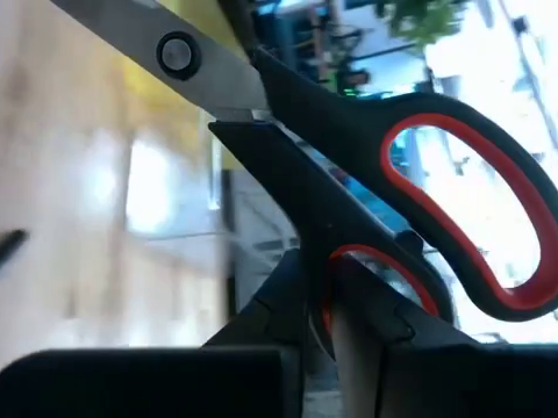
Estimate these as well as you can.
The Euclidean distance from the surface at (438,114) to the surface at (199,128) measures 0.50 meters.
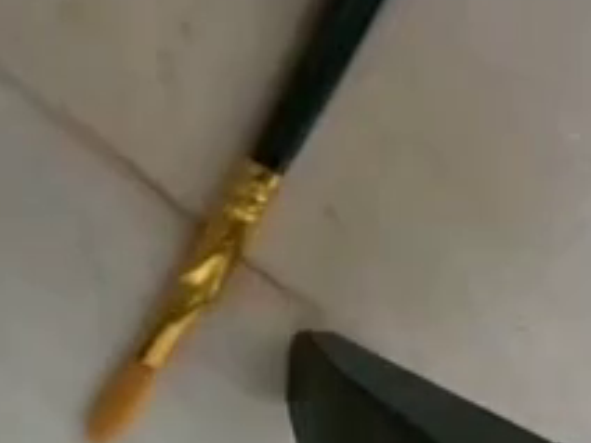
The Euclidean distance from the surface at (316,12) to the surface at (469,126) measures 0.02 meters.
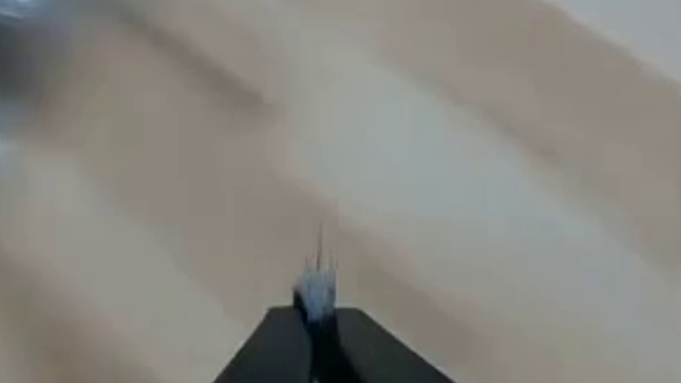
The Euclidean distance from the surface at (351,341) to the surface at (508,5) measures 0.16 meters.
